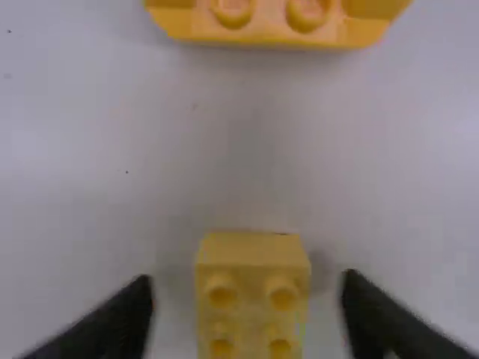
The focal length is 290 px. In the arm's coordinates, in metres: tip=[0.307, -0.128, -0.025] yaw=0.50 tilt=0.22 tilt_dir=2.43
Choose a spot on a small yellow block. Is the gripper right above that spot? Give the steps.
Small yellow block: at (252, 287)
Going straight down, the gripper lands at: (247, 288)
Error right in the image ≈ 0.002 m
Error up in the image ≈ 0.009 m
Image right, in the arm's axes = (cos(yaw), sin(yaw)) = (cos(0.50), sin(0.50)) = (0.878, 0.479)
Image up, in the arm's axes = (-sin(yaw), cos(yaw)) = (-0.479, 0.878)
Move = error right * image right + error up * image up = 0.002 * (0.878, 0.479) + 0.009 * (-0.479, 0.878) = (-0.003, 0.009) m
Target = tip + move = (0.307, -0.128) + (-0.003, 0.009) = (0.304, -0.119) m
Length of the move = sqrt((-0.003)^2 + 0.009^2) = 0.009 m
Lined up (within 0.02 m)? 0.009 < 0.02, so yes
